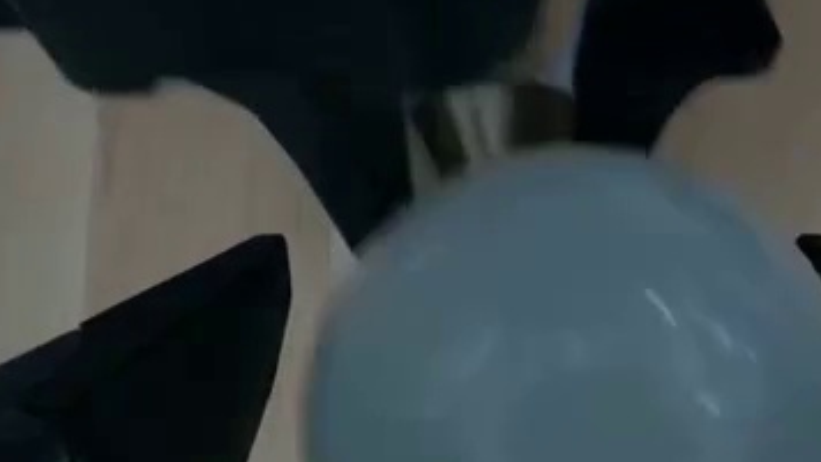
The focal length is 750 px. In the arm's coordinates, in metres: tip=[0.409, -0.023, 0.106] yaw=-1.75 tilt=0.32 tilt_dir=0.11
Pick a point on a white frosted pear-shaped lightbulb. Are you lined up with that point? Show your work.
White frosted pear-shaped lightbulb: pixel (586, 389)
Where the gripper would land: (542, 264)
Offset right in the picture ≈ 0.004 m
Offset up in the picture ≈ -0.006 m
Picture right, in the arm's axes = (cos(yaw), sin(yaw)) = (cos(-1.75), sin(-1.75)) = (-0.178, -0.984)
Picture up, in the arm's axes = (-sin(yaw), cos(yaw)) = (0.984, -0.178)
Move = offset right * picture right + offset up * picture up = 0.004 * (-0.178, -0.984) + (-0.006) * (0.984, -0.178) = (-0.007, -0.003) m
Target = tip + move = (0.409, -0.023) + (-0.007, -0.003) = (0.402, -0.026) m
Distance to move = sqrt((-0.007)^2 + (-0.003)^2) = 0.008 m
Lined up (within 0.02 m)? 0.008 < 0.02, so yes
